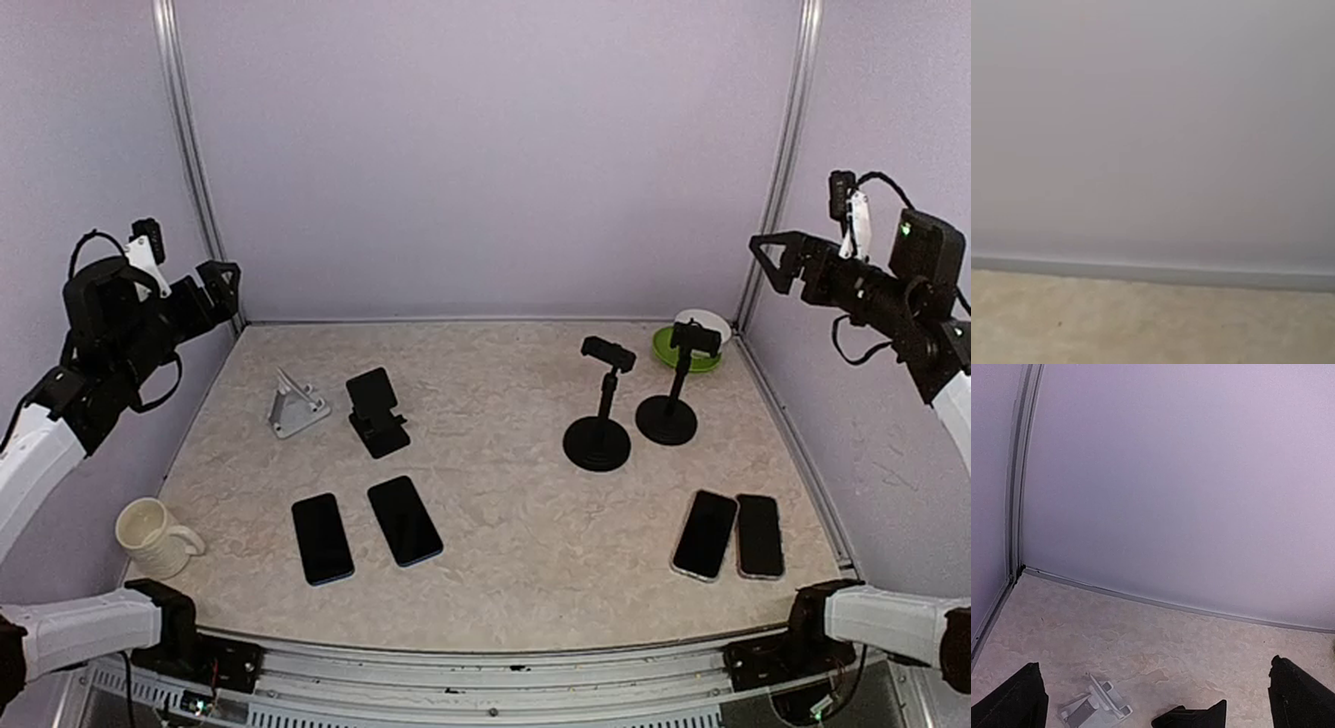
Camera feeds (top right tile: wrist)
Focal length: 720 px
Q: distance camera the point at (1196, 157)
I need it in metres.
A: ~0.643 metres
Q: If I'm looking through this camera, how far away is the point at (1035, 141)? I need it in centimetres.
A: ~68.4 centimetres
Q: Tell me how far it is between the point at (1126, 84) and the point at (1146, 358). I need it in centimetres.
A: ~24.1 centimetres
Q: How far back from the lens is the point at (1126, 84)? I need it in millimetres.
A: ~613 millimetres
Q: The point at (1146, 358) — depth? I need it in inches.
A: ~25.1 inches
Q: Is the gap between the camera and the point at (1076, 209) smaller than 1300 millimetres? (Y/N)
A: Y
